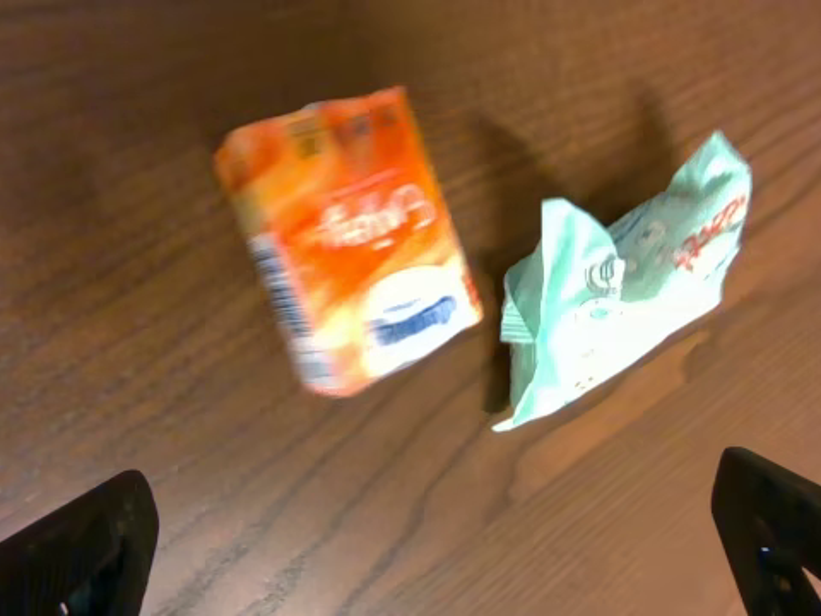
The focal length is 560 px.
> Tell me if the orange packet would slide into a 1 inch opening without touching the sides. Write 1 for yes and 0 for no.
0
